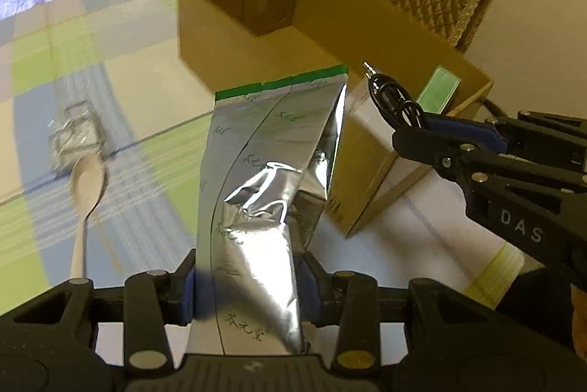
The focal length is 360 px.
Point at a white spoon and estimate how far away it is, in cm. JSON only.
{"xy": [89, 175], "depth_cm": 34.8}
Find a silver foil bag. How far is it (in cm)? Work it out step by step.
Position in the image: (275, 134)
Endpoints: (199, 197), (318, 218)
Size in pixels = sqrt((318 - 199)**2 + (218 - 197)**2) = 121 px
Actual size ~ 4.7 cm
Distance from the camera = focal length * actual size / size in pixels = 360 * 4.7 / 121 = 14.0 cm
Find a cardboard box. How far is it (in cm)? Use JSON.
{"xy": [272, 20], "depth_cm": 53.3}
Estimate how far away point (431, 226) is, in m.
0.36
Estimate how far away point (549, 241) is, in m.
0.09
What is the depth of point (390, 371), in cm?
5.5
